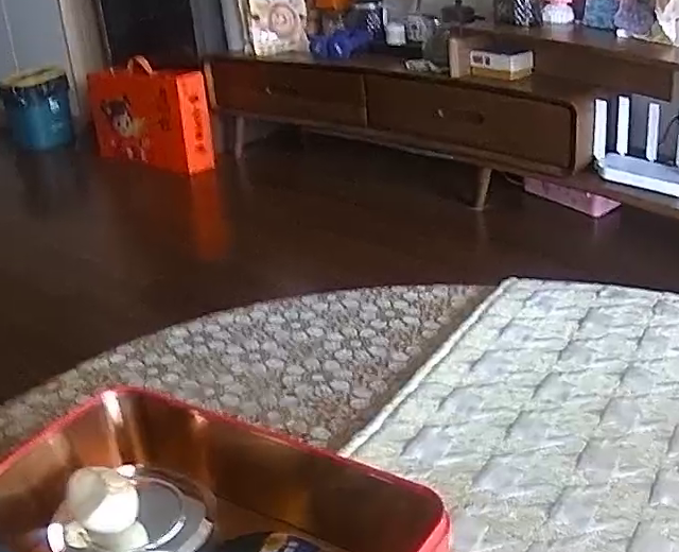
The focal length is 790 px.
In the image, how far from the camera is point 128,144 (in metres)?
2.509

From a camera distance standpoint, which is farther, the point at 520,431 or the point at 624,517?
the point at 520,431

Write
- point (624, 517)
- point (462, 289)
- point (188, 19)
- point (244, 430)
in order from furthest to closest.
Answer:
point (188, 19), point (462, 289), point (624, 517), point (244, 430)

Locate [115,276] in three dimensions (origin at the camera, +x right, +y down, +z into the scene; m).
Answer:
(-0.516, -0.007, 1.792)

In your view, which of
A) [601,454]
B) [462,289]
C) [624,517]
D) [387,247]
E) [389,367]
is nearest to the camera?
[624,517]

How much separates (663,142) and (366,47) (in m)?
0.848

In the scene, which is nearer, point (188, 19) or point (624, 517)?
point (624, 517)

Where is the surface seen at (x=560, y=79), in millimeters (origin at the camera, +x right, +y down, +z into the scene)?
(536, -487, 1822)

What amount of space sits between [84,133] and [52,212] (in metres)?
0.734

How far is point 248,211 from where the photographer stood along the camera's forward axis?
208.1 cm

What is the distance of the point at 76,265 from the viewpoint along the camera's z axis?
1872 mm

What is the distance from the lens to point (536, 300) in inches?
21.72

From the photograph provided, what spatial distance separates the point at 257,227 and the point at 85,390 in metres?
1.514

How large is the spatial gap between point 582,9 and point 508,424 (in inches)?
67.90

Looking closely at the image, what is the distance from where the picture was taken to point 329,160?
2.397 metres

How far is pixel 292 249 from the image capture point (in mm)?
1850

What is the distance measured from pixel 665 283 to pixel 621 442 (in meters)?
1.365

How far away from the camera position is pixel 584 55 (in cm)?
177.4

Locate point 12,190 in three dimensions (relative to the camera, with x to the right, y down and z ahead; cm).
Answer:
(-106.1, -31.7, 246.8)

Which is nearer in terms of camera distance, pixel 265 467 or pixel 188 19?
pixel 265 467

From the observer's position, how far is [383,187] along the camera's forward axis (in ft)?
7.182

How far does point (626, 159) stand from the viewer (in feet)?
5.890

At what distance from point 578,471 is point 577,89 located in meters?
1.556
